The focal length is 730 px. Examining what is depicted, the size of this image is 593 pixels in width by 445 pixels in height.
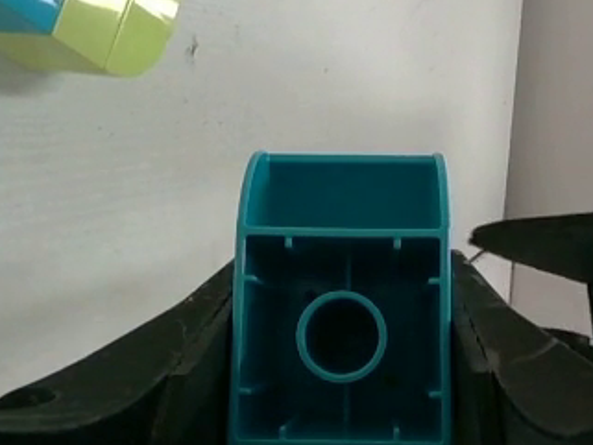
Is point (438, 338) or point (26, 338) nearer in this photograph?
point (438, 338)

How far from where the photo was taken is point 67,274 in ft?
0.784

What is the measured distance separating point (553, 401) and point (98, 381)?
0.049 meters

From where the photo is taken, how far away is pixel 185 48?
0.887 feet

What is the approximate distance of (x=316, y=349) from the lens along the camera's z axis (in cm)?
11.4

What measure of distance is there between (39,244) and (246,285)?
0.135 meters

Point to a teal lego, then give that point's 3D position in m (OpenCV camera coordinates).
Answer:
(344, 349), at (0.008, 0.020, 0.116)

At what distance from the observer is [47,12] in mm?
177

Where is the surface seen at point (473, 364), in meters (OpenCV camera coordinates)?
(0.021, 0.017, 0.086)

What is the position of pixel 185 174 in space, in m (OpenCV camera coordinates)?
(-0.042, -0.019, 0.283)

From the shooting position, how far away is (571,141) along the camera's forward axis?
0.768 meters

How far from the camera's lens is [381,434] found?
107 mm

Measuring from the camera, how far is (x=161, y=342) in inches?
3.80

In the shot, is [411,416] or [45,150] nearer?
[411,416]

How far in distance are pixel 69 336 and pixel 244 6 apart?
0.146m

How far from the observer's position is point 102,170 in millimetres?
245

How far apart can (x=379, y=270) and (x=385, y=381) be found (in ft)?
0.058

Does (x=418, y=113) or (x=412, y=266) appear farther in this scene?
(x=418, y=113)
